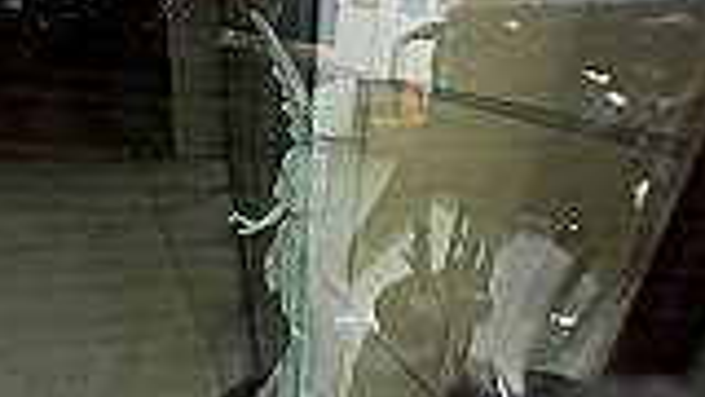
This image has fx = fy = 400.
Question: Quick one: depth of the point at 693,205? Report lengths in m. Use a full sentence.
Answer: The point at 693,205 sits 0.206 meters from the camera.

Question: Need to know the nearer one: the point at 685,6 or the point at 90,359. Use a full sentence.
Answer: Looking at the point at 685,6 and the point at 90,359, what sits nearer the lens is the point at 685,6.

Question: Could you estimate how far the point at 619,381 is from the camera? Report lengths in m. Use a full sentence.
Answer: From the lens, the point at 619,381 is about 0.223 meters away.

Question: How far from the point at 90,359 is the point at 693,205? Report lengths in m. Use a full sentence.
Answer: The straight-line distance between the point at 693,205 and the point at 90,359 is 1.637 meters.

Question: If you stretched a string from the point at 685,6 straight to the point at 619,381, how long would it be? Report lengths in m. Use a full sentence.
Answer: In the real scene, the point at 685,6 and the point at 619,381 are separated by 0.200 meters, point to point.

